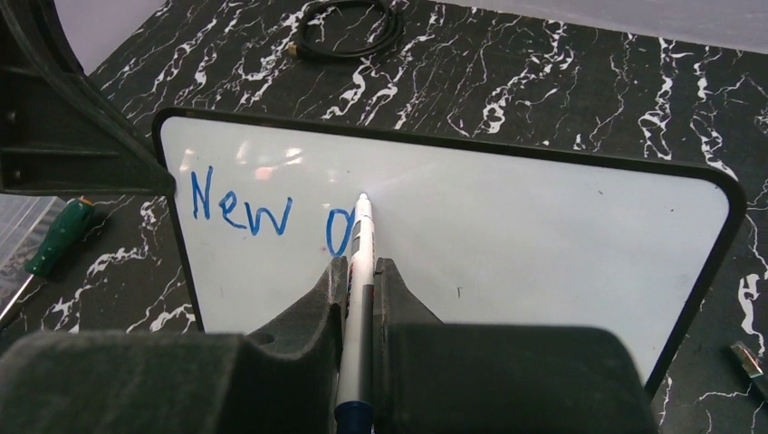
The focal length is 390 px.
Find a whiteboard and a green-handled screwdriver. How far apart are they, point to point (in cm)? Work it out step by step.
Whiteboard: pixel (563, 240), depth ≈ 18.9 cm
Green-handled screwdriver: pixel (71, 225), depth ≈ 41.0 cm
Offset across the image ≈ 41.8 cm
Depth offset = 41.0 − 18.9 = 22.1 cm
Distance = √(offset across the image² + depth offset²) = √(41.8² + 22.1²) = 47.3 cm
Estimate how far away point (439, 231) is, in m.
0.205
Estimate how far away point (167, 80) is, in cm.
53.3
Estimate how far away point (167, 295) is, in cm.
37.7
